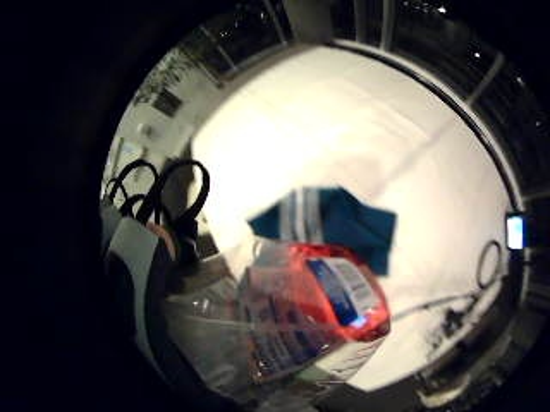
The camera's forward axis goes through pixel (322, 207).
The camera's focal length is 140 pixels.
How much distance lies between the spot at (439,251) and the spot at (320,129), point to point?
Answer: 40.7 centimeters
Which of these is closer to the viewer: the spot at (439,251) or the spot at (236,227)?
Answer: the spot at (439,251)
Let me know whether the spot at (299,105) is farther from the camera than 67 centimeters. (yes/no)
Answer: no
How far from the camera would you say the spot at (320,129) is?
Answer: 32.4 centimeters
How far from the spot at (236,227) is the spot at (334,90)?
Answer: 50.5 centimeters
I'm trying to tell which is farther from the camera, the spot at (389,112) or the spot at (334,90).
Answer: the spot at (334,90)
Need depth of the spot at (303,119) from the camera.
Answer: 34.3 centimeters
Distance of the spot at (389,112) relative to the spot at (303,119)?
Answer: 24.0 centimeters
